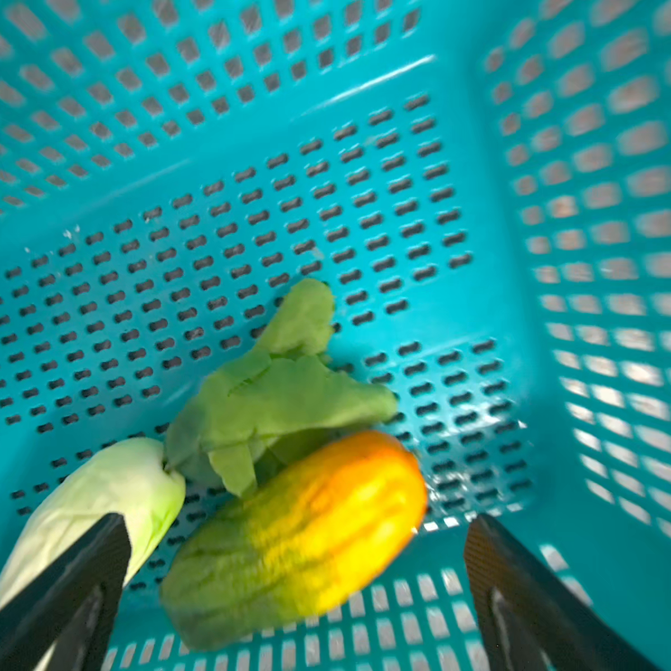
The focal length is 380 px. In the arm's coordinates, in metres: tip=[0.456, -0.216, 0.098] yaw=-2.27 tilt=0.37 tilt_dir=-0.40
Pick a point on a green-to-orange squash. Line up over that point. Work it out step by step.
Green-to-orange squash: pixel (303, 534)
Spot straight below the gripper: (308, 436)
Error right in the image ≈ 0.000 m
Error up in the image ≈ -0.025 m
Image right, in the arm's axes = (cos(yaw), sin(yaw)) = (cos(-2.27), sin(-2.27)) = (-0.644, -0.765)
Image up, in the arm's axes = (-sin(yaw), cos(yaw)) = (0.765, -0.644)
Move = error right × image right + error up × image up = 0.000 × (-0.644, -0.765) + (-0.025) × (0.765, -0.644) = (-0.019, 0.016) m
Goal = tip + move = (0.456, -0.216) + (-0.019, 0.016) = (0.437, -0.200) m
Distance to move = √((-0.019)² + 0.016²) = 0.025 m
Lined up before moving (within 0.02 m)? 0.025 ≥ 0.02, so no
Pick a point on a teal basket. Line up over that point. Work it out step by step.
Teal basket: pixel (506, 174)
Spot straight below the gripper: (308, 436)
Error right in the image ≈ 0.077 m
Error up in the image ≈ 0.100 m
Image right, in the arm's axes = (cos(yaw), sin(yaw)) = (cos(-2.27), sin(-2.27)) = (-0.644, -0.765)
Image up, in the arm's axes = (-sin(yaw), cos(yaw)) = (0.765, -0.644)
Move = error right × image right + error up × image up = 0.077 × (-0.644, -0.765) + 0.100 × (0.765, -0.644) = (0.027, -0.123) m
Goal = tip + move = (0.456, -0.216) + (0.027, -0.123) = (0.483, -0.339) m
Distance to move = √(0.027² + (-0.123)²) = 0.126 m
Lined up before moving (within 0.02 m)? 0.126 ≥ 0.02, so no
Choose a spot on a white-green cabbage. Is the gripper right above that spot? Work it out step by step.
White-green cabbage: pixel (110, 494)
Spot straight below the gripper: (308, 436)
Error right in the image ≈ -0.078 m
Error up in the image ≈ -0.018 m
Image right, in the arm's axes = (cos(yaw), sin(yaw)) = (cos(-2.27), sin(-2.27)) = (-0.644, -0.765)
Image up, in the arm's axes = (-sin(yaw), cos(yaw)) = (0.765, -0.644)
Move = error right × image right + error up × image up = -0.078 × (-0.644, -0.765) + (-0.018) × (0.765, -0.644) = (0.036, 0.071) m
Goal = tip + move = (0.456, -0.216) + (0.036, 0.071) = (0.492, -0.145) m
Distance to move = √(0.036² + 0.071²) = 0.080 m
Lined up (within 0.02 m)? 0.080 ≥ 0.02, so no
